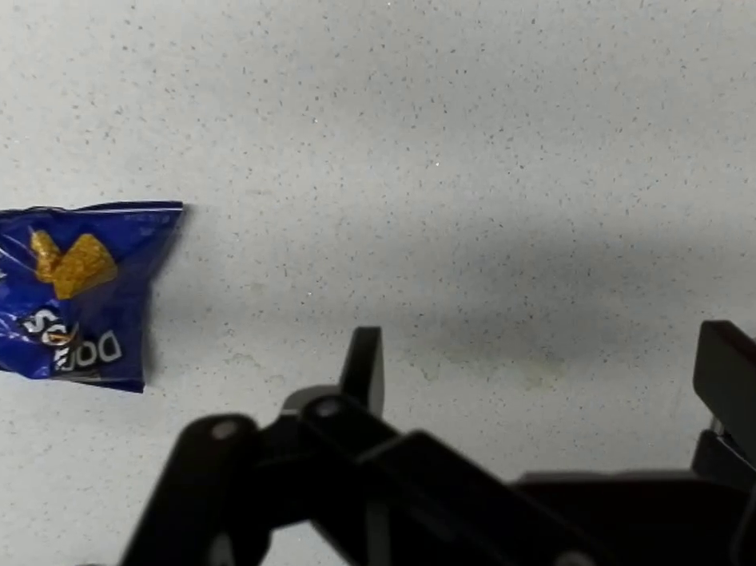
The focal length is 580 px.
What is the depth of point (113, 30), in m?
0.366
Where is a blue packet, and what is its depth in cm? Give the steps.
Pixel: (97, 295)
Endpoints: (31, 378), (54, 207)
Apparent size = sqrt((54 - 31)^2 + (378 - 207)^2) = 173 px
True size ≈ 10.9 cm
Distance from the camera = focal length * true size / apparent size = 580 * 10.9 / 173 = 36.5 cm
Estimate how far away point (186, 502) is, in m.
0.087
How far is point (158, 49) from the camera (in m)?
0.373
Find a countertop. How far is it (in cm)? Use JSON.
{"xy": [472, 159], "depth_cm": 42.1}
